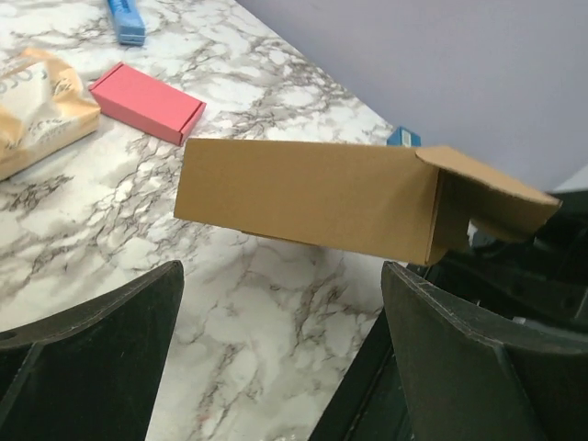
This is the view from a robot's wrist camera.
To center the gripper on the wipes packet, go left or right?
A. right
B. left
B.
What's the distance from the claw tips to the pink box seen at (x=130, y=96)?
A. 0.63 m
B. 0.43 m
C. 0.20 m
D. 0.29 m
B.
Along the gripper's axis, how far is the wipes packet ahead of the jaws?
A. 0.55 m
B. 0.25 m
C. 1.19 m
B.
